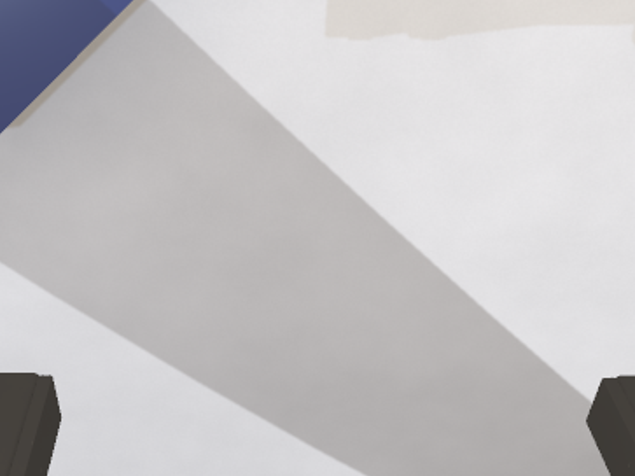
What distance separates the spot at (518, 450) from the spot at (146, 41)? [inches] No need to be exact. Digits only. 8
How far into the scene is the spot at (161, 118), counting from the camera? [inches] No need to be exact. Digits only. 8
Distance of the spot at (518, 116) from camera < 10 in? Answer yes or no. yes
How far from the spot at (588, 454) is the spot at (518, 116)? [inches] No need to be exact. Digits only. 6
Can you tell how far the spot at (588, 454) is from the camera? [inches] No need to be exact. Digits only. 12
